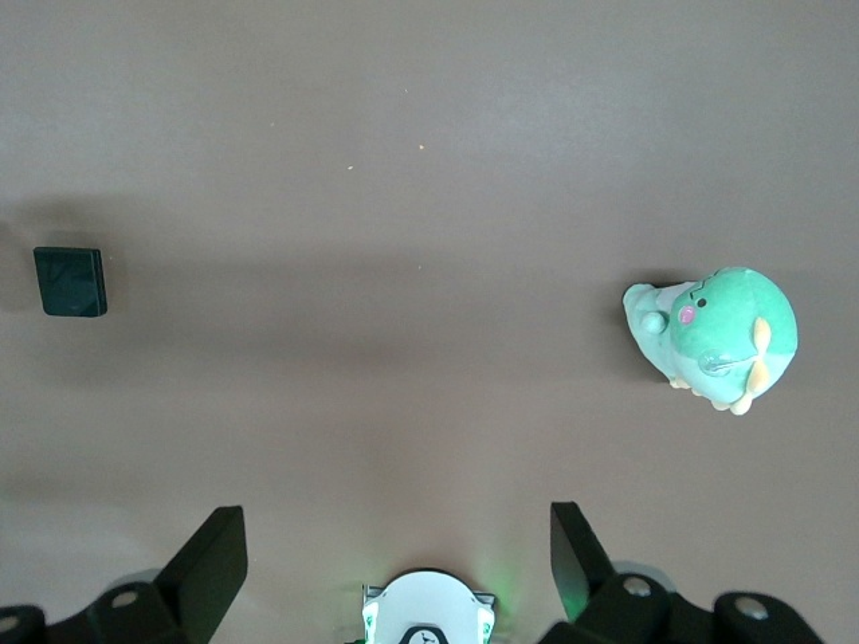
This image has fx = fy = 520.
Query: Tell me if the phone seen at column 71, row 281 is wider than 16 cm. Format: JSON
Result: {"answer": false}
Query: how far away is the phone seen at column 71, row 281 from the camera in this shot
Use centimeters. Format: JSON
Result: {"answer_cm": 62.3}
